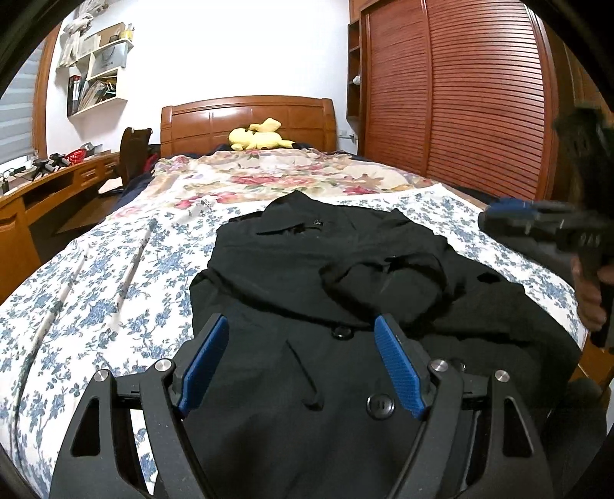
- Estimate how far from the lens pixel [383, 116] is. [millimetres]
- Estimated at 1235 millimetres.
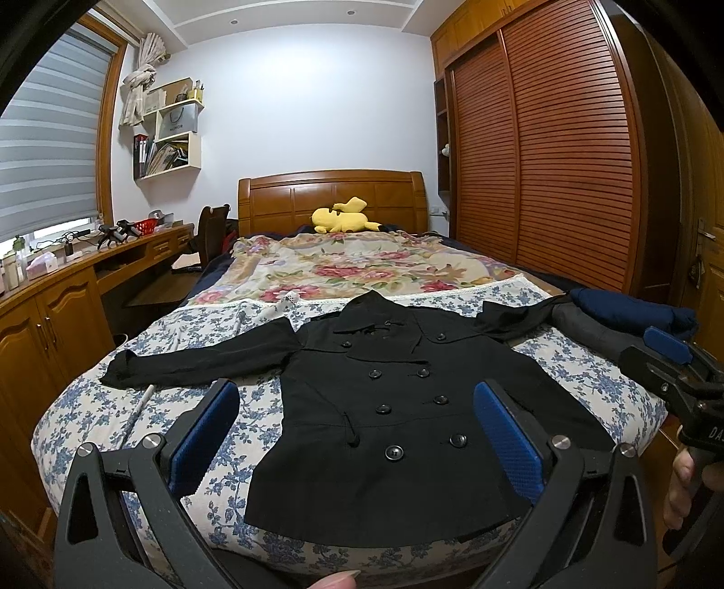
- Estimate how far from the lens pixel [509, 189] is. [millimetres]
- Estimated at 1106 millimetres.
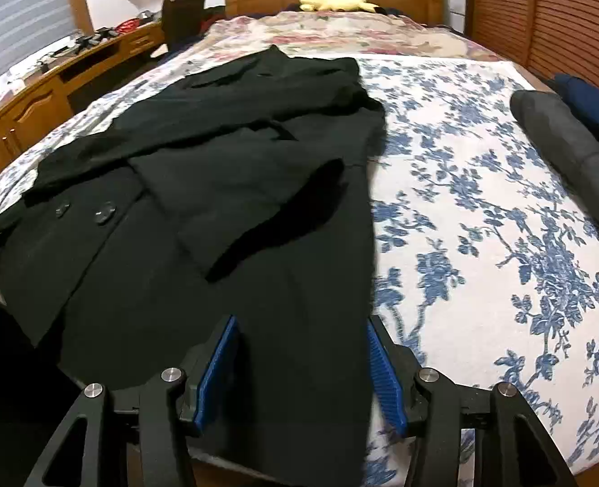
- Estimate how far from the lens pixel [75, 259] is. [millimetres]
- Estimated at 163 millimetres.
